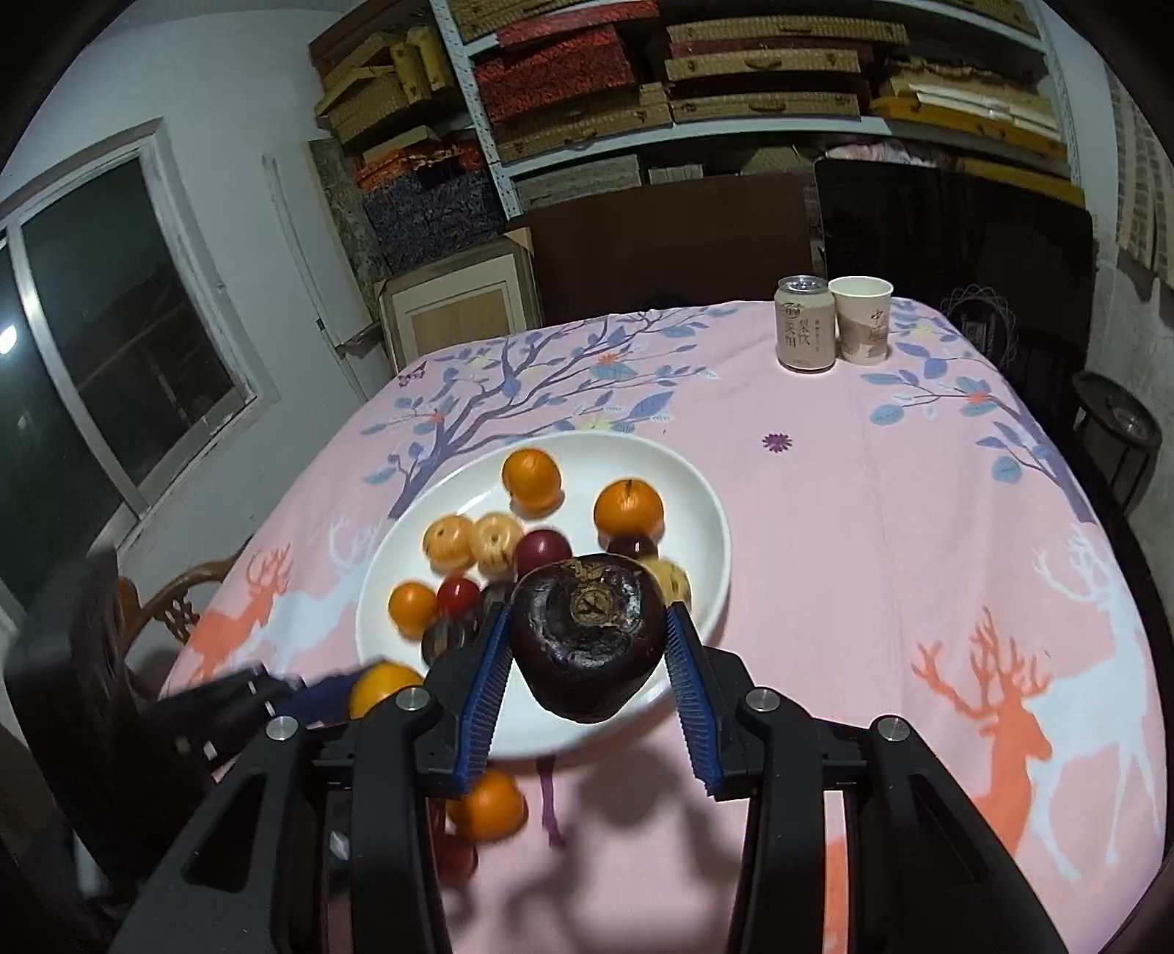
To set a cup at the far left of the pair in the image, next to which object should it go, the paper cup or the small red tomato near column 540, row 548? the small red tomato
Sweeping sideways from the photo's centre, which direction gets you to the edge without ever passing the paper cup, right or left? left
